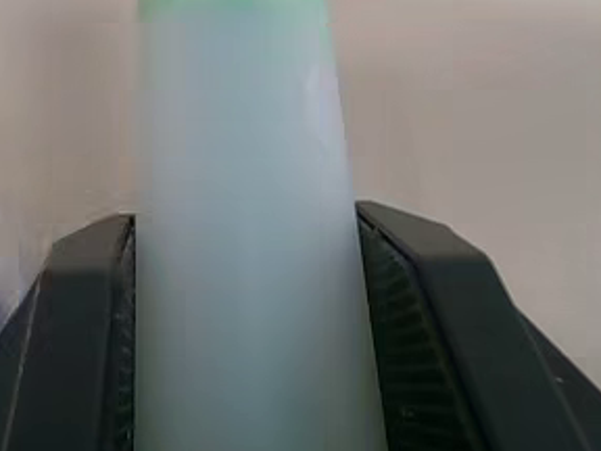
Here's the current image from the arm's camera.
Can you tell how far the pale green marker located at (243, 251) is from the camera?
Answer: 8.4 centimetres
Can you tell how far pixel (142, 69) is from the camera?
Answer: 9.5 centimetres
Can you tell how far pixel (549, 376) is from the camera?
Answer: 6.7 centimetres
